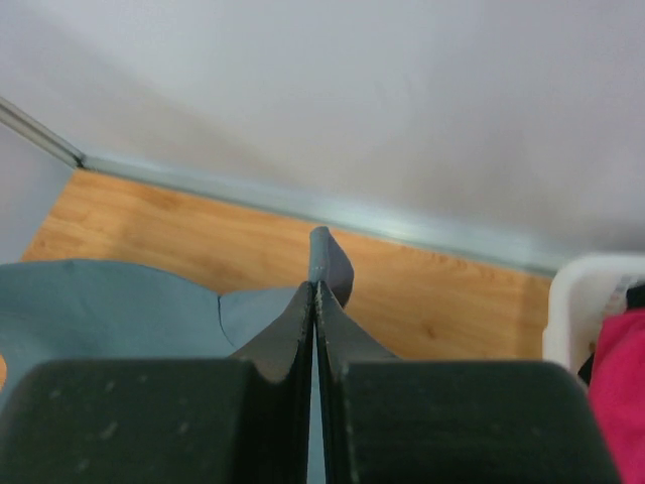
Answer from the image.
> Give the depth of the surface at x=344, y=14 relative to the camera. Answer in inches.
9.1 inches
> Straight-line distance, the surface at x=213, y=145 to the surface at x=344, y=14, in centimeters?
29.7 centimeters
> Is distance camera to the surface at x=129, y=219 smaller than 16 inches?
No
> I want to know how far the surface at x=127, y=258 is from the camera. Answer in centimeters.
60.5 centimeters
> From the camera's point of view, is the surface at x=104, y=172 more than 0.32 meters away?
Yes
